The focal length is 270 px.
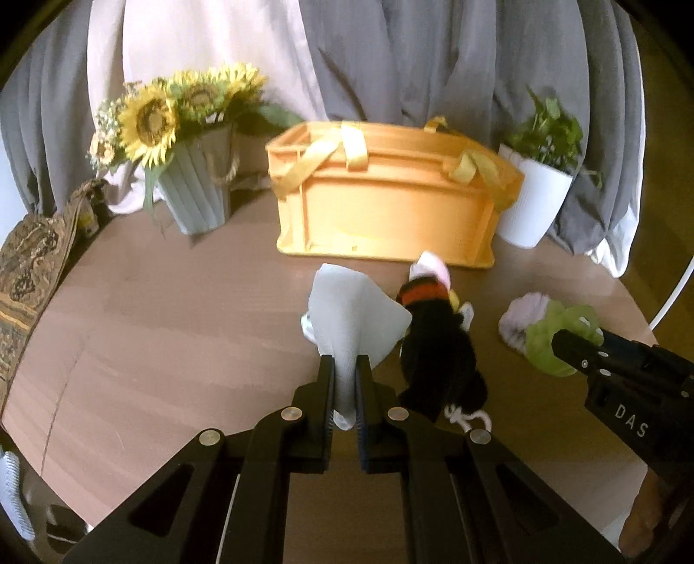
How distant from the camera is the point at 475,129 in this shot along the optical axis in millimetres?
366

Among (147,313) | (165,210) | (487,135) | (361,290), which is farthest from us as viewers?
(165,210)

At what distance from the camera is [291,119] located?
1.224 feet

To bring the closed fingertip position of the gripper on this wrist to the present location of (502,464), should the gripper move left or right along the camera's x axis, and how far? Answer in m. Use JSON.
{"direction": "right", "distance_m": 0.042}

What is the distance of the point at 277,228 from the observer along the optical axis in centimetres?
38.9

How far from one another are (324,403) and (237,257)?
0.984 ft

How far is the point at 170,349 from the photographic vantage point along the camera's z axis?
0.751ft

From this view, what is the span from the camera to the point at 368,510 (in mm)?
141

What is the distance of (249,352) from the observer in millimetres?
234

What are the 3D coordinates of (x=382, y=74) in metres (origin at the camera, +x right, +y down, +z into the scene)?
(0.063, -0.364, 0.325)

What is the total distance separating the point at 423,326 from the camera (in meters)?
0.198

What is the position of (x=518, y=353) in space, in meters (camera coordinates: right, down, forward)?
(0.185, 0.062, 0.235)

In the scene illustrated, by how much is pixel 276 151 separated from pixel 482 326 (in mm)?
282

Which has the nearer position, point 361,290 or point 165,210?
point 361,290

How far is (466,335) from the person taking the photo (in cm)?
19.2

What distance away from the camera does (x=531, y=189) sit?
305 millimetres

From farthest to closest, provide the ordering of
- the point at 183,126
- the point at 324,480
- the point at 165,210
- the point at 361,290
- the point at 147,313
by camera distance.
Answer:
1. the point at 165,210
2. the point at 147,313
3. the point at 183,126
4. the point at 324,480
5. the point at 361,290

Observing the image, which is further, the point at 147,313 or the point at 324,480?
the point at 147,313

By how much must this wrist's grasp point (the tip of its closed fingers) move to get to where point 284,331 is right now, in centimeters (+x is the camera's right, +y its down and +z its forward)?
(-5.8, 0.1, 12.3)

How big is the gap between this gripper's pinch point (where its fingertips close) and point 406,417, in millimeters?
61

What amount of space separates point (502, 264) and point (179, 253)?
483 millimetres

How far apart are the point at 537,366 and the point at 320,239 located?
0.955ft

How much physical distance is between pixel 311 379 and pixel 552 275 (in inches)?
15.69

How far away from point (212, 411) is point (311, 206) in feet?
0.769

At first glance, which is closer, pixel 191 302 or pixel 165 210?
pixel 191 302

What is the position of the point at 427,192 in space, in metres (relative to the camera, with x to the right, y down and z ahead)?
(0.090, -0.111, 0.264)

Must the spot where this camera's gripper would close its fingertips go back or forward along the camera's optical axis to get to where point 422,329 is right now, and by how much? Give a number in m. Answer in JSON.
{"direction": "forward", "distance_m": 0.066}
